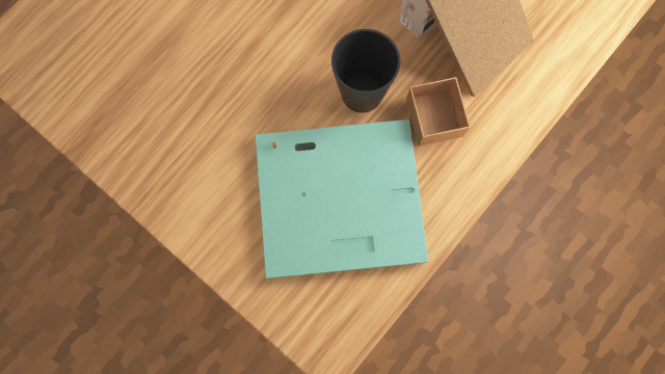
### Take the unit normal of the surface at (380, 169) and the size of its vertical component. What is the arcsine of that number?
90°.

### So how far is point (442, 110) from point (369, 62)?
120 mm.

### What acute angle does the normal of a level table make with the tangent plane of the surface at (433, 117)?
90°.

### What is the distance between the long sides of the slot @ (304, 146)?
10 mm.

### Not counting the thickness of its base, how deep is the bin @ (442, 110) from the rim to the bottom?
41 mm.

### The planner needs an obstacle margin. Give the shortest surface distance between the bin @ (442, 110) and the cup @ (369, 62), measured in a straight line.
27 mm.

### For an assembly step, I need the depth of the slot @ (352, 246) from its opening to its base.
4 mm.

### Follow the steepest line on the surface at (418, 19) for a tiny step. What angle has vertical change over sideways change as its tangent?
90°.

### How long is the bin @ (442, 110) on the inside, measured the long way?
67 mm.

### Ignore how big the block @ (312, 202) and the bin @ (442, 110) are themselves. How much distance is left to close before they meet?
7 mm.

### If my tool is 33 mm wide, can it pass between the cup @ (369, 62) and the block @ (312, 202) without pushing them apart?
No.

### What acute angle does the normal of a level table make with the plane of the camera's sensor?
79°.

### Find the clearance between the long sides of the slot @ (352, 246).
21 mm.

